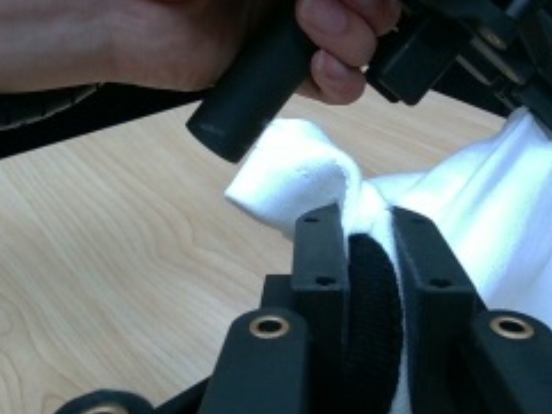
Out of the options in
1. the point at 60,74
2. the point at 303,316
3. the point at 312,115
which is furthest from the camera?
the point at 312,115

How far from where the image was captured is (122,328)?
28.2 cm

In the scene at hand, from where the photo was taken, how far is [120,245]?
1.116ft

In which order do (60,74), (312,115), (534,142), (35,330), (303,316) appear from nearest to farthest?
(303,316) < (60,74) < (534,142) < (35,330) < (312,115)

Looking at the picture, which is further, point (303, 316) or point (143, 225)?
point (143, 225)

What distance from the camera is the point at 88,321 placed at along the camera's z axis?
287 millimetres

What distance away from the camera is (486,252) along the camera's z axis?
0.14 meters

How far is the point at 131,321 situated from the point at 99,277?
1.79 inches

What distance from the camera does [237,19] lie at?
6.58 inches

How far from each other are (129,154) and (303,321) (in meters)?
0.40

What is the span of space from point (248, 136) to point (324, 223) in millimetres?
85

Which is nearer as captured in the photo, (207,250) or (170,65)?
(170,65)

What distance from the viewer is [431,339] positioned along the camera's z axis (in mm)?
75

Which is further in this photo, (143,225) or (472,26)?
(143,225)

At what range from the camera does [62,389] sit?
250 mm

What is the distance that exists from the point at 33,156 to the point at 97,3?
341 millimetres

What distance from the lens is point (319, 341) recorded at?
7.6 cm

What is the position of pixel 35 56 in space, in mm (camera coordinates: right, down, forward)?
(-67, -42, 145)

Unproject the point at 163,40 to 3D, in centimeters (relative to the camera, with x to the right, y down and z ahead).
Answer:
(-3.2, -4.8, 14.7)

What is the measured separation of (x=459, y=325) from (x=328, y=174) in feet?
0.17

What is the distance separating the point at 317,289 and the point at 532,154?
13.0 centimetres

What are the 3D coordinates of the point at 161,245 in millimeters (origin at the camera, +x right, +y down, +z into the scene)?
(-76, 26, 339)

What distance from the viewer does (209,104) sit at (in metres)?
0.18
